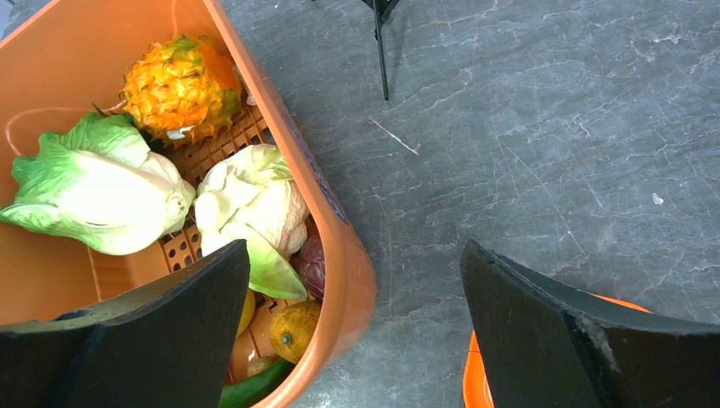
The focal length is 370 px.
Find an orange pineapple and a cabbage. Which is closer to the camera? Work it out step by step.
Orange pineapple: at (183, 88), depth: about 32.7 cm
Cabbage: at (106, 195), depth: about 28.5 cm
Comparison: 28.5 < 32.7
Closer to the camera: cabbage
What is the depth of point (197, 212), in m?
0.295
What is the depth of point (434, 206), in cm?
34.4
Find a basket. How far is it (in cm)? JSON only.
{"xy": [86, 36], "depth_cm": 34.4}
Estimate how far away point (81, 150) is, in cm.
30.2
